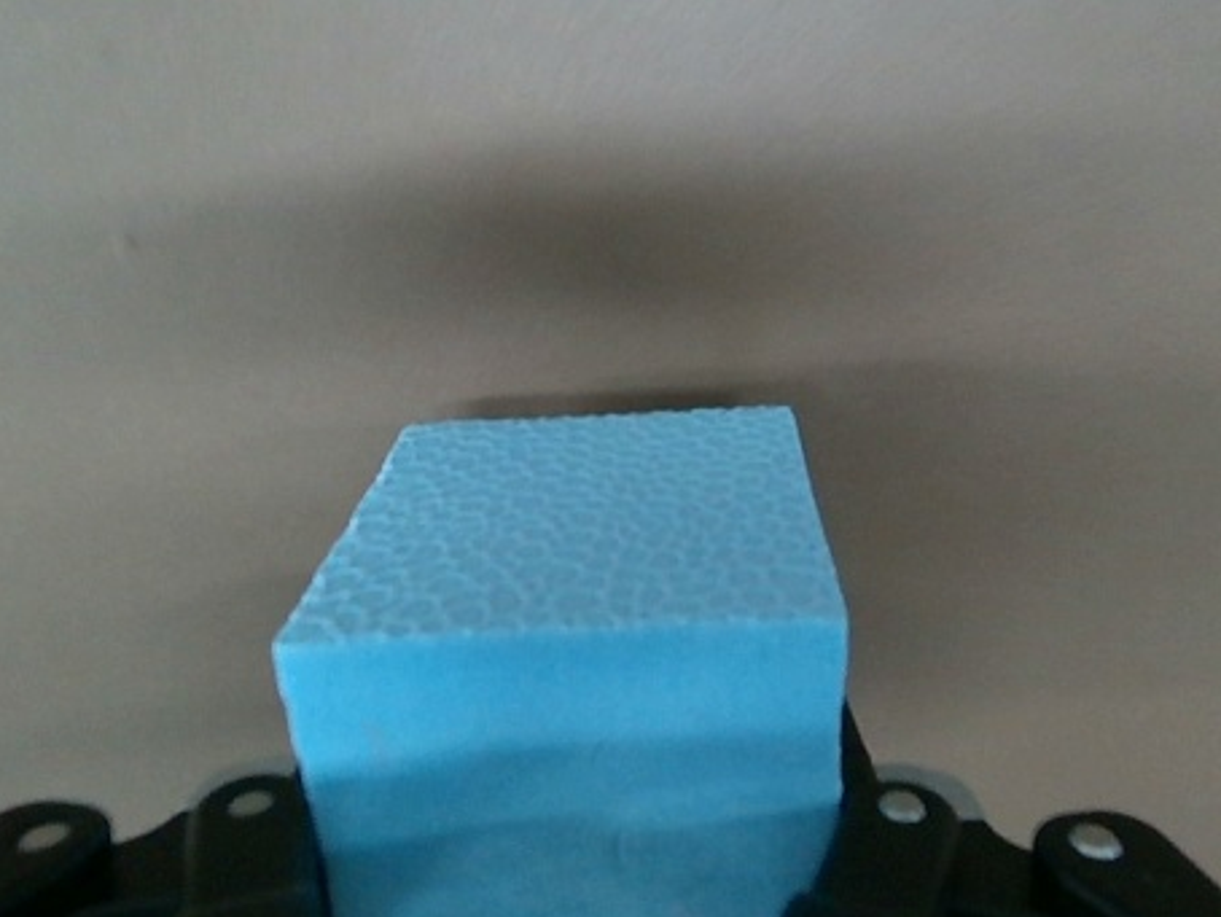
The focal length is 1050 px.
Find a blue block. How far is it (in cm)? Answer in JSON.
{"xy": [563, 654], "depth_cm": 10.7}
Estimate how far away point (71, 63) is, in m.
0.164
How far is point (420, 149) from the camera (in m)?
0.168
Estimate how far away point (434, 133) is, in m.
0.167
